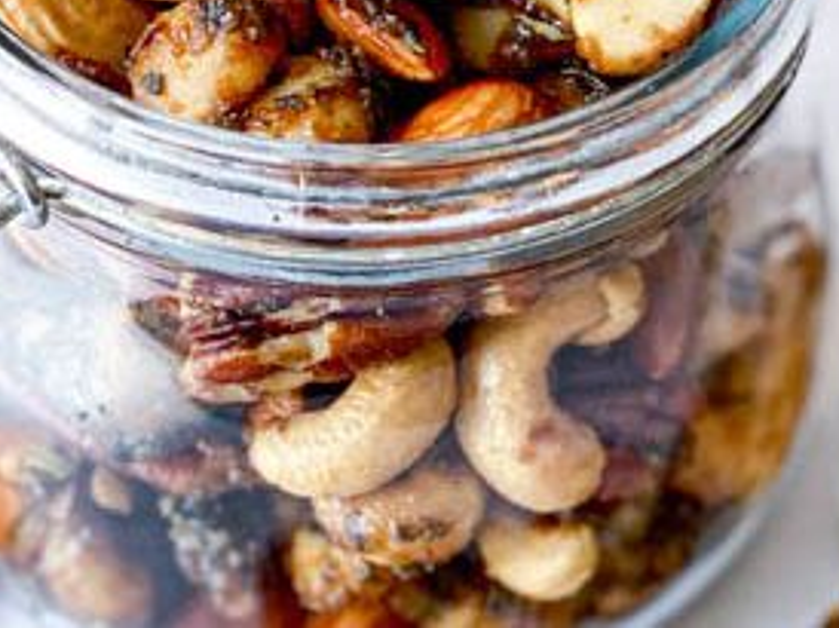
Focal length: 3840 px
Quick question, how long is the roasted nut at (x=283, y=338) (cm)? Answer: 3.1 cm
